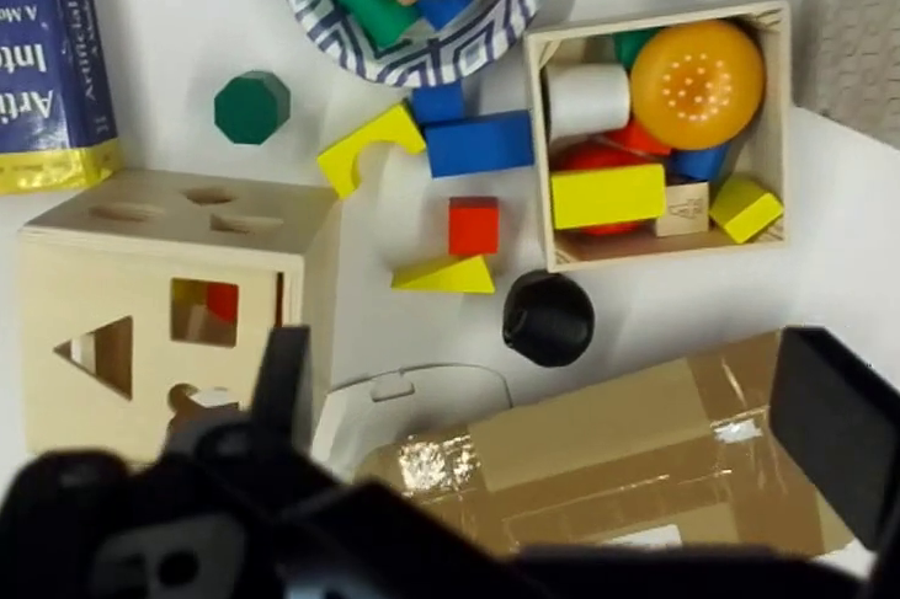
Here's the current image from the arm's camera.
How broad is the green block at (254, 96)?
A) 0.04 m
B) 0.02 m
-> A)
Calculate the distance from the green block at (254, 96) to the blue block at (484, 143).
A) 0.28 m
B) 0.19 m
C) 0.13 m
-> C)
